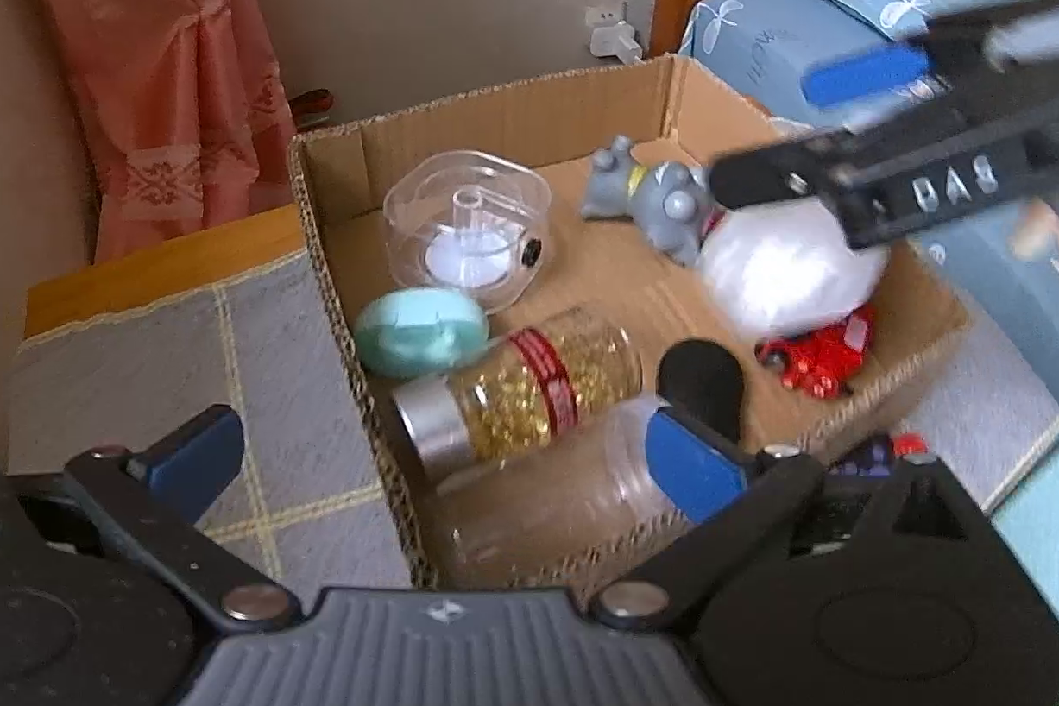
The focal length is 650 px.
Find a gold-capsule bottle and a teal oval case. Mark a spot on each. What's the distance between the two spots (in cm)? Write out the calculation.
Gold-capsule bottle: pixel (522, 389), depth ≈ 22.4 cm
Teal oval case: pixel (423, 333), depth ≈ 26.4 cm
Gap in the image plane ≈ 4.0 cm
Depth gap = 26.4 - 22.4 = 4.0 cm
Distance = √(gap in the image plane² + depth gap²) = √(4.0² + 4.0²) = 5.7 cm
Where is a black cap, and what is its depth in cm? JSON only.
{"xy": [702, 383], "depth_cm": 25.5}
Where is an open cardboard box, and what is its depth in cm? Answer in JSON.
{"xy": [496, 104], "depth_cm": 35.0}
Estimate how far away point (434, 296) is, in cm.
28.3
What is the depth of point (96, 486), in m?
0.079
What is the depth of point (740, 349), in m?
0.280
